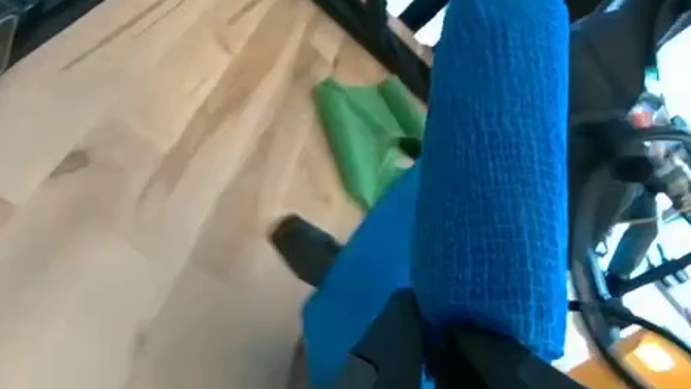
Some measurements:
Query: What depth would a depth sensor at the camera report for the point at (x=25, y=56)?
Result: Somewhere near 12.6 inches.
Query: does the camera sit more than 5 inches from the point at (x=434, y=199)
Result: No.
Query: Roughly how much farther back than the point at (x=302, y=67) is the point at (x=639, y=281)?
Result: Roughly 107.9 inches.
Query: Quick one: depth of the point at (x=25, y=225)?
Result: Its depth is about 10.3 inches.
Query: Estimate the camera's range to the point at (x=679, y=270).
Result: Around 121.9 inches.
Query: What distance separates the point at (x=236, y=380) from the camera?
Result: I'd say 11.3 inches.
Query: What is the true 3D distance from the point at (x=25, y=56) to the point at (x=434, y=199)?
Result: Looks like 12.5 inches.
